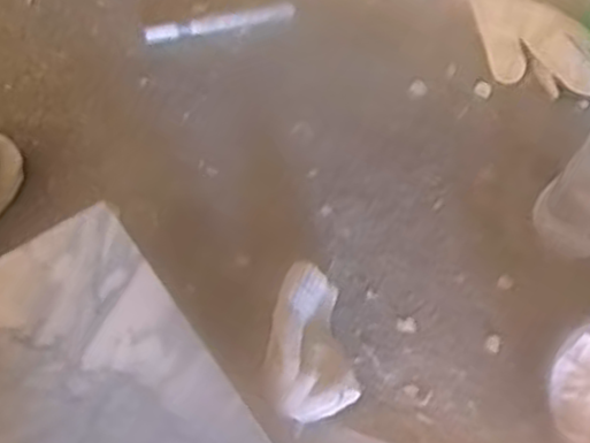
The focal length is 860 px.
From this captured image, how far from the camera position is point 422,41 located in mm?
814

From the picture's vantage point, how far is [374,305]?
66.5 centimetres

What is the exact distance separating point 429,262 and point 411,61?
0.21m

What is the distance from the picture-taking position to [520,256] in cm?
71.4

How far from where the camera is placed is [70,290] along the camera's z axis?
56.8 centimetres

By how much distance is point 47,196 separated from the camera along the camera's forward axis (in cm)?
66.6

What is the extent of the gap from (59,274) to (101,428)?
10.8cm

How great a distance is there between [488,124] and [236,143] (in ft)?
0.73

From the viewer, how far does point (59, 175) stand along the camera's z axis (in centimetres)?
67.9

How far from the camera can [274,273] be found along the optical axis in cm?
66.2

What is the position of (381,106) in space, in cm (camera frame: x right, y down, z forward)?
(7.5, -10.1, 77.0)

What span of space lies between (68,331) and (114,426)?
7.1 centimetres

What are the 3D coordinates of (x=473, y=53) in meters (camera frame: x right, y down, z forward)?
(0.163, -0.154, 0.812)

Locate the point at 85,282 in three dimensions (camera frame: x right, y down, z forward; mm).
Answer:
(-142, 41, 572)

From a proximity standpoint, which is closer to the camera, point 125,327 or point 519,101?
point 125,327

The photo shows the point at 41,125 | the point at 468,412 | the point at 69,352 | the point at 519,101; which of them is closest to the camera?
the point at 69,352

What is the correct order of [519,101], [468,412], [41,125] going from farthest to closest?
[519,101] → [41,125] → [468,412]

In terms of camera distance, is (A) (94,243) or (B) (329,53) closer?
(A) (94,243)

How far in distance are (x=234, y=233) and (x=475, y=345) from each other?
0.673ft

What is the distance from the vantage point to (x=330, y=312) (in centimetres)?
64.8

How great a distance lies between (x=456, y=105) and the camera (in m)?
0.78

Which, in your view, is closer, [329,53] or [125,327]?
[125,327]

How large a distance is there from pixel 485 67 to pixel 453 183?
5.25 inches
